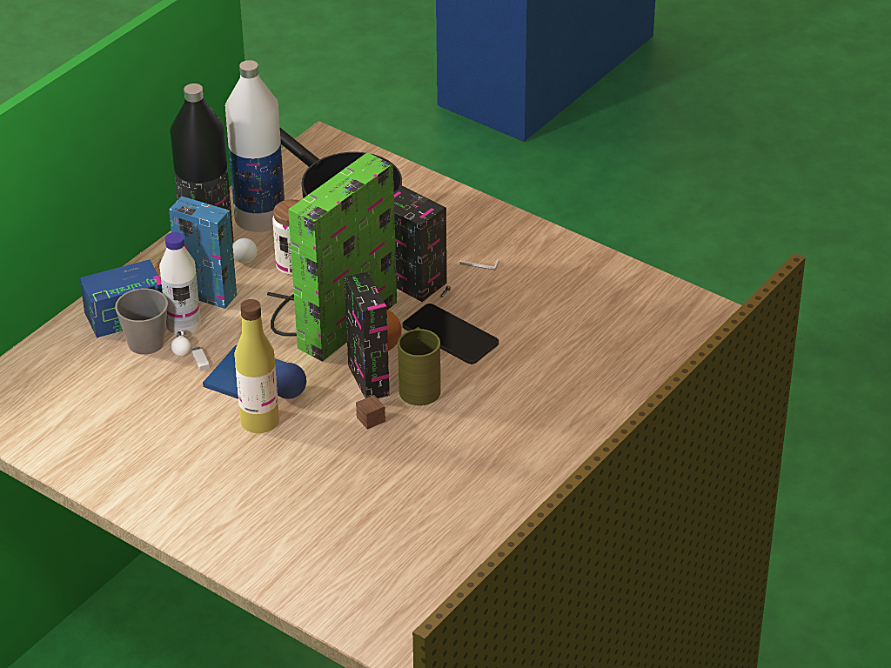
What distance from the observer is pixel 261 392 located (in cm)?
349.6

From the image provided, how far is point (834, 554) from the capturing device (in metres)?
4.59

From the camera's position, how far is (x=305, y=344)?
367.8 cm

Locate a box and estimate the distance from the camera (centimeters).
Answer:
[207, 248], 370.8 centimeters

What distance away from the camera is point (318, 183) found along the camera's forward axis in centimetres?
395.3

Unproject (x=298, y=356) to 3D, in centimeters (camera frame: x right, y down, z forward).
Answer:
(-23.6, 3.6, 368.7)

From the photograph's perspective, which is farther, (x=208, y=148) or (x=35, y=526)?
(x=35, y=526)

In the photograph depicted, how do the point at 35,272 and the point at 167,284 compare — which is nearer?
the point at 167,284

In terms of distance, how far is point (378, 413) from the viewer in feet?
11.63

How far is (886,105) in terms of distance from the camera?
5.78 meters

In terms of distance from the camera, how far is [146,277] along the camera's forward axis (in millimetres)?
3723

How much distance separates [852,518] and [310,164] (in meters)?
1.45

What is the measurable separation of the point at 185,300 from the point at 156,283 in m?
0.06

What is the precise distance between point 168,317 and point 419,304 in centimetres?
41.1

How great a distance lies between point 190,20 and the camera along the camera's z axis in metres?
4.06

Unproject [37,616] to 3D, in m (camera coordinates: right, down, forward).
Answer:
(-0.778, 0.539, 4.394)

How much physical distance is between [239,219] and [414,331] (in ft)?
1.66

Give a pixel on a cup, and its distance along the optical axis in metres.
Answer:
(143, 319), 3.722 metres

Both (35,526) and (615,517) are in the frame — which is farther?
(35,526)
